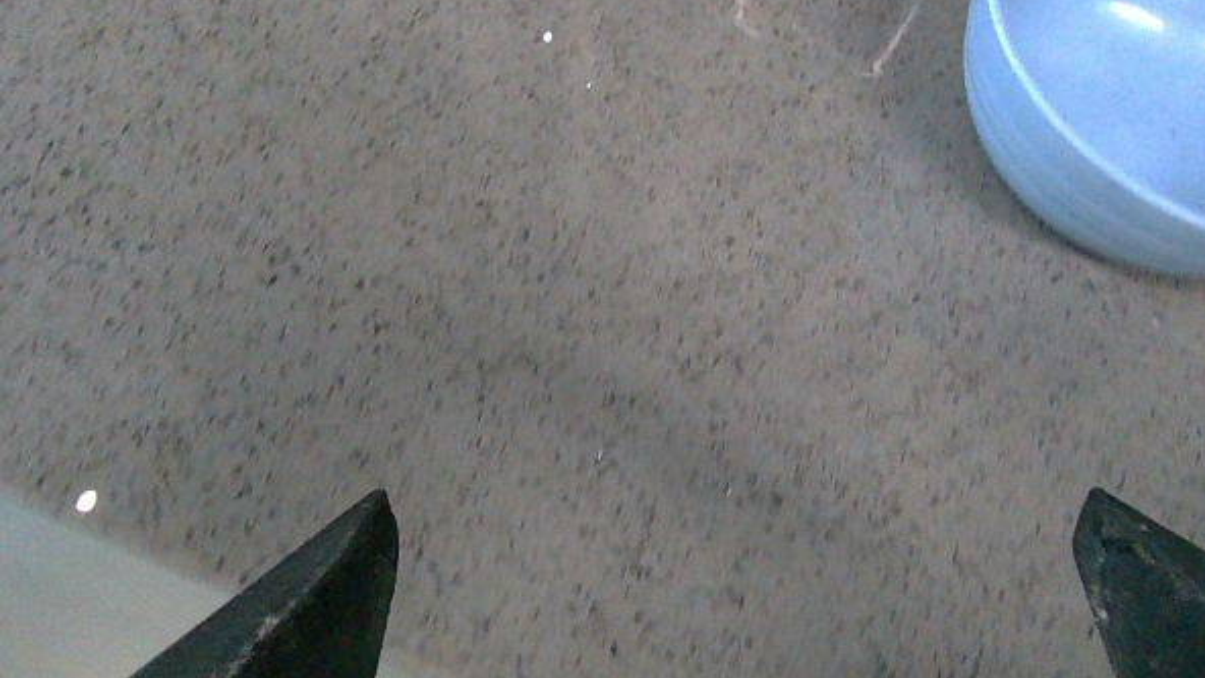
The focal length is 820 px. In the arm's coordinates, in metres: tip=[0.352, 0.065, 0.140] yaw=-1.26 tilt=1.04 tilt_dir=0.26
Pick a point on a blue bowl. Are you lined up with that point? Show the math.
Blue bowl: pixel (1151, 51)
Where the gripper would land, going straight down: (639, 655)
Gap right in the image ≈ 0.168 m
Gap up in the image ≈ 0.193 m
Image right, in the arm's axes = (cos(yaw), sin(yaw)) = (cos(-1.26), sin(-1.26)) = (0.306, -0.952)
Image up, in the arm's axes = (-sin(yaw), cos(yaw)) = (0.952, 0.306)
Move = gap right · image right + gap up · image up = 0.168 · (0.306, -0.952) + 0.193 · (0.952, 0.306) = (0.235, -0.101) m
Target = tip + move = (0.352, 0.065) + (0.235, -0.101) = (0.587, -0.036) m
Distance to move = √(0.235² + (-0.101)²) = 0.256 m
Lined up (within 0.02 m)? 0.256 ≥ 0.02, so no
